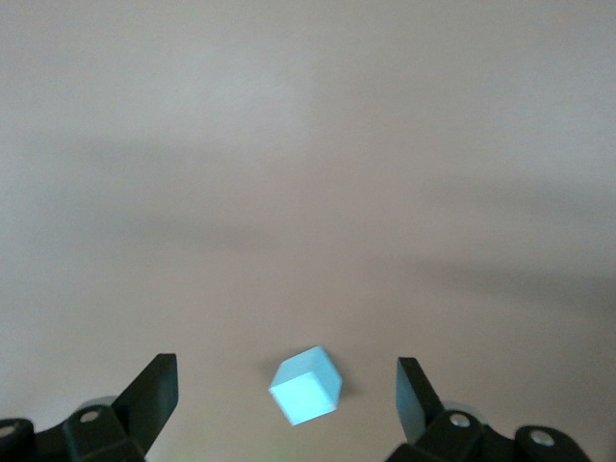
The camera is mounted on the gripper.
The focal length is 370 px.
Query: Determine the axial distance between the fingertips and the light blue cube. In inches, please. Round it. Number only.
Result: 11
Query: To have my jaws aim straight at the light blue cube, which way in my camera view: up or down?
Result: down
